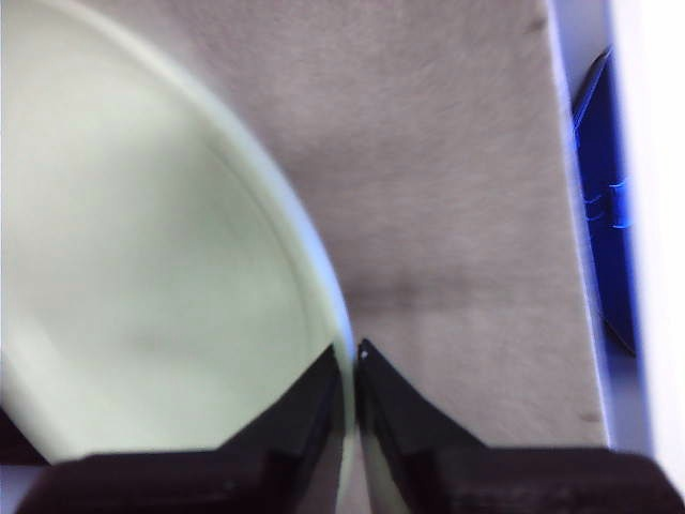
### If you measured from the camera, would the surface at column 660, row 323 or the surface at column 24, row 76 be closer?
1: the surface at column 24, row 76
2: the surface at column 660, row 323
1: the surface at column 24, row 76

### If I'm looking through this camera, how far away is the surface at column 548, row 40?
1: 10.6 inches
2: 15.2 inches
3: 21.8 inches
1: 10.6 inches

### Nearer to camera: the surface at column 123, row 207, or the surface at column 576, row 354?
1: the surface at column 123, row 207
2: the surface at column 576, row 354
1: the surface at column 123, row 207

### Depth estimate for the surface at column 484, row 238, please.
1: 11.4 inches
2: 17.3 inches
1: 11.4 inches

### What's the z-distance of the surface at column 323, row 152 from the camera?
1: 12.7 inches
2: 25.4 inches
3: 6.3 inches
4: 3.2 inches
1: 12.7 inches

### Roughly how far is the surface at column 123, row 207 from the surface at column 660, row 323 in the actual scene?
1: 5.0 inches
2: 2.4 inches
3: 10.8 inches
3: 10.8 inches

